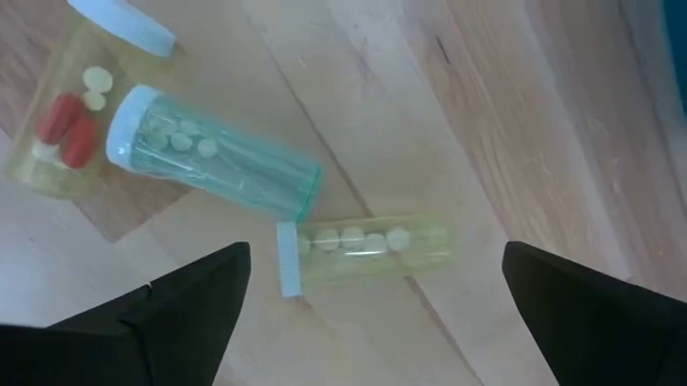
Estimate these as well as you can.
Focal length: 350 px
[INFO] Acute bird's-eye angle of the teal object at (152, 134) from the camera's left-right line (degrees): 27
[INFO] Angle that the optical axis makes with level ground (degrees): 73
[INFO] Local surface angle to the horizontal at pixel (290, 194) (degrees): 10
